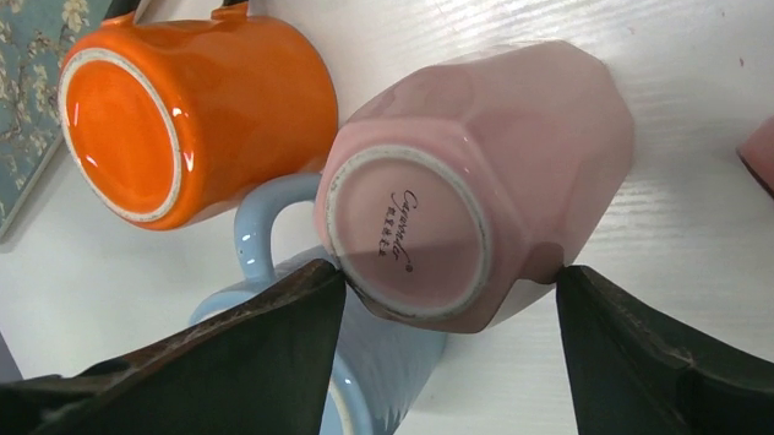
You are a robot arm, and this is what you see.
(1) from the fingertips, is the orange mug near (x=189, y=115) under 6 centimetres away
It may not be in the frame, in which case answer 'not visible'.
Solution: No.
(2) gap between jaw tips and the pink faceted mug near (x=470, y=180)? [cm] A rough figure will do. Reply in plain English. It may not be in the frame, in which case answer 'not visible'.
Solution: My estimate: 5 centimetres.
